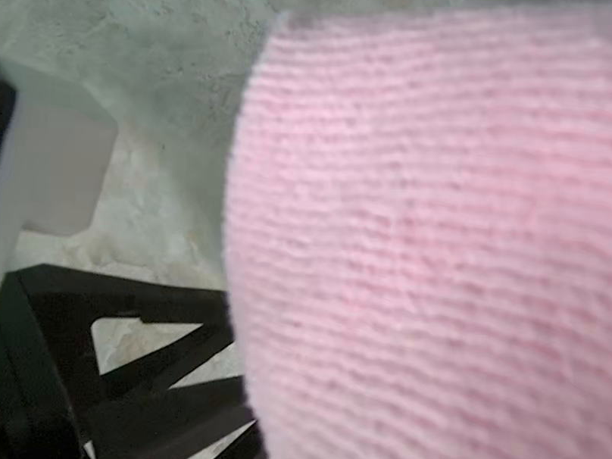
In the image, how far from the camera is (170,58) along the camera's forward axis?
0.288 meters

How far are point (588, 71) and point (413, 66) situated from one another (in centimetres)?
1.8

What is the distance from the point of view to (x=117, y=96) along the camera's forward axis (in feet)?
1.029

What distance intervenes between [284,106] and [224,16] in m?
0.223

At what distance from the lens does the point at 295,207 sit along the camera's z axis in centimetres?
6.1

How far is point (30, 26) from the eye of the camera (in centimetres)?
36.7

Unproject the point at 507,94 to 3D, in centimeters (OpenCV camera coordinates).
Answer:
(2.1, -1.3, 4.9)

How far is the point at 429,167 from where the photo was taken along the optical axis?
0.053m

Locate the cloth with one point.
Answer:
(529, 301)

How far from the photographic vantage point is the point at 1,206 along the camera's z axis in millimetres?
113

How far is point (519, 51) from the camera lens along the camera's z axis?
0.164 ft

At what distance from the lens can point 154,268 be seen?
306mm

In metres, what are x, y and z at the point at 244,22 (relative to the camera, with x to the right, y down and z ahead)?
(-0.027, -0.093, 0.258)

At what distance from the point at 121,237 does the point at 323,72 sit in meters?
0.281
